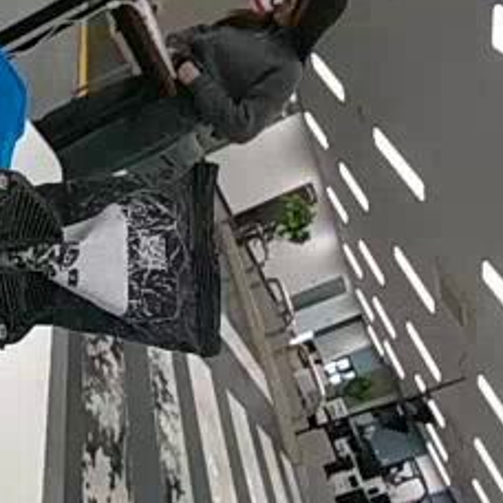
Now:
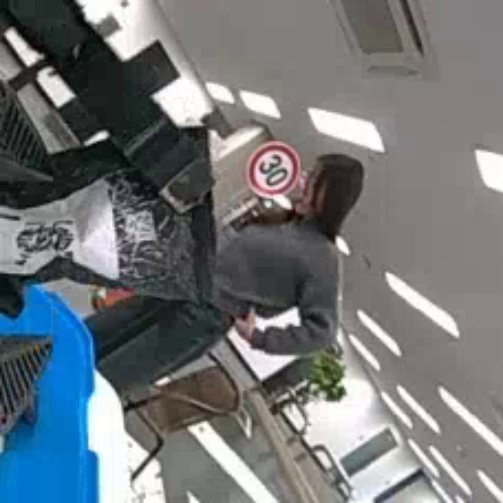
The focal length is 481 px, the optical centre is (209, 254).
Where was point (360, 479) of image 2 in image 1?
[305, 315]
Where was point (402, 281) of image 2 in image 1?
[386, 138]
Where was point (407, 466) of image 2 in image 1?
[349, 310]
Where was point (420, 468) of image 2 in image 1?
[360, 313]
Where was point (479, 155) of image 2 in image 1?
[497, 11]
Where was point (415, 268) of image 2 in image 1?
[403, 127]
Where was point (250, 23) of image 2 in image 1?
out of view
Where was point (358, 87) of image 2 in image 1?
out of view
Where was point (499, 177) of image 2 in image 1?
out of view
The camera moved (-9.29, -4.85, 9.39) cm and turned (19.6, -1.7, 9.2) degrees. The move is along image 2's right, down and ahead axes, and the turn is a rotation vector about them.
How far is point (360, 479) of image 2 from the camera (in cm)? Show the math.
In image 1: (305, 315)
Lens distortion: small
Without the rotation = (305, 315) rotated by (-19.6, 1.7, -9.2) degrees = (355, 477)
Parallax in x = 355 - 360 = -5 px, too small to triangulate
Depth by eye: about 692.8 cm
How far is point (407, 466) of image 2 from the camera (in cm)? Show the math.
In image 1: (349, 310)
Lens distortion: small
Without the rotation = (349, 310) rotated by (-19.6, 1.7, -9.2) degrees = (401, 463)
Parallax in x = 401 - 407 = -6 px, too small to triangulate
Depth by eye: about 700.5 cm
